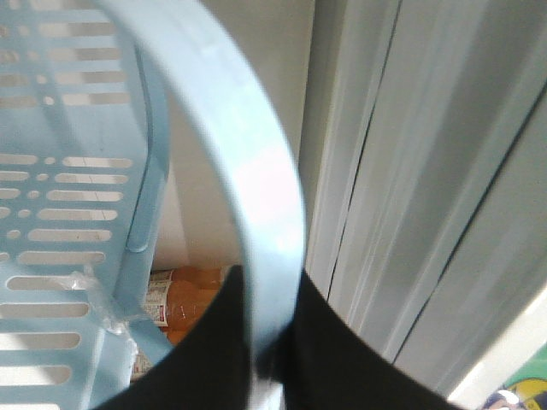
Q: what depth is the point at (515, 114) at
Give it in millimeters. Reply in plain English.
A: Along the camera's viewing axis, the point at (515, 114) is 148 millimeters out.
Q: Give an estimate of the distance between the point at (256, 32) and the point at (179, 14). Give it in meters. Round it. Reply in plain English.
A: The point at (256, 32) and the point at (179, 14) sit about 0.37 meters from each other.
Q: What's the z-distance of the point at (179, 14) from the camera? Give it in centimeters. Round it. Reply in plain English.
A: The range from the camera to the point at (179, 14) is 7 centimeters.
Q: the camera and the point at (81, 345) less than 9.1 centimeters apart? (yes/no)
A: no
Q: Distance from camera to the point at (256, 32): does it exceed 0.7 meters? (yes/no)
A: no
